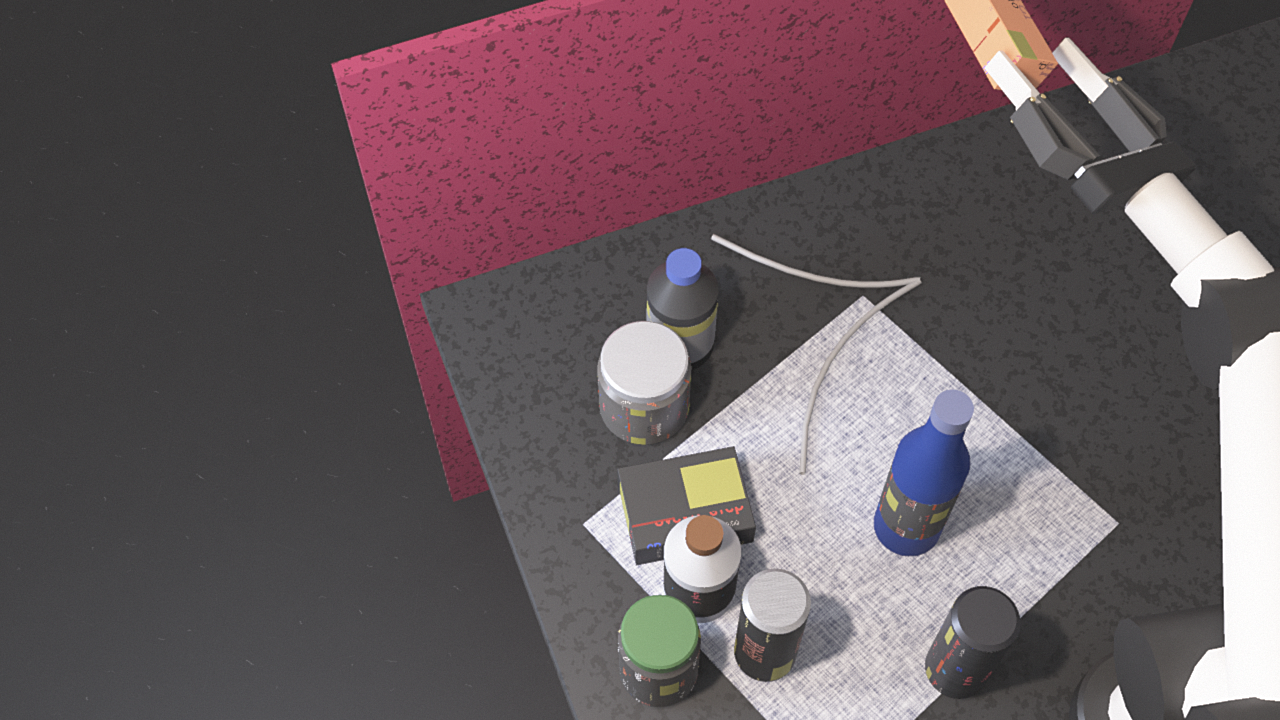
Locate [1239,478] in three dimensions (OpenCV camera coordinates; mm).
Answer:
(438, 87, 1114)

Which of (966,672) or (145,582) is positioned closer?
(966,672)

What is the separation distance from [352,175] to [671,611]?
159.5 centimetres

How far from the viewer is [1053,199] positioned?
4.979 ft

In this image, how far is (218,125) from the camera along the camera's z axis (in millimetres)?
2674

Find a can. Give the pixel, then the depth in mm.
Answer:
(771, 624), 1166 mm

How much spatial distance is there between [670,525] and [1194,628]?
0.432 m

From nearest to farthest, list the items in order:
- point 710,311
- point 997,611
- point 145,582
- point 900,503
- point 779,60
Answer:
1. point 997,611
2. point 900,503
3. point 710,311
4. point 779,60
5. point 145,582

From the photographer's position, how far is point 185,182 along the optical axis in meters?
2.615

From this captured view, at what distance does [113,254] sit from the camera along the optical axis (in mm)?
2546

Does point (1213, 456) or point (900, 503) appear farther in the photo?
point (1213, 456)

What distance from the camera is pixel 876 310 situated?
1449 mm

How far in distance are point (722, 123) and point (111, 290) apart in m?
1.244

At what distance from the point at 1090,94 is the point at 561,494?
582 millimetres

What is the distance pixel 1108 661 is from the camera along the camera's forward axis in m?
1.255

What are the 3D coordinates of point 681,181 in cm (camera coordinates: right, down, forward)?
(4.9, -21.2, 181.2)

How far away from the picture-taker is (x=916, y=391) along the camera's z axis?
141.3 cm

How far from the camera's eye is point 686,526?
123.7 cm

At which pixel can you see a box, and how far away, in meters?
(682, 498), 1.322 meters
